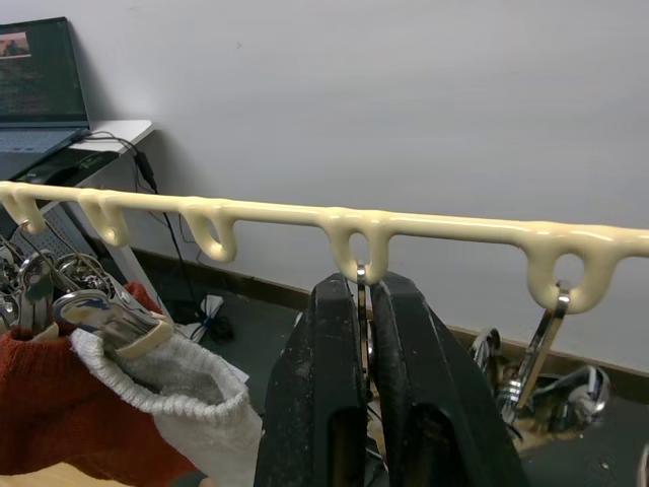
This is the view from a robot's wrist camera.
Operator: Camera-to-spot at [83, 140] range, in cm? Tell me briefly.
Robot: Somewhere near 91.3cm.
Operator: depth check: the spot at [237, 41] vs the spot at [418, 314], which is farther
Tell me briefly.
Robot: The spot at [237, 41] is further away.
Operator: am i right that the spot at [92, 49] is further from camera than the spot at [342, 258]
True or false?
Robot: true
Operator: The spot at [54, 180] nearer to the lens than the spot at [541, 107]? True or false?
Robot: false
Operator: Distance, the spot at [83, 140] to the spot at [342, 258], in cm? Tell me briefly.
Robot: It comes to 102.2cm.
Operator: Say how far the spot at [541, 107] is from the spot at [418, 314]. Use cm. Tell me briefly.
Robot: It's about 66.4cm.
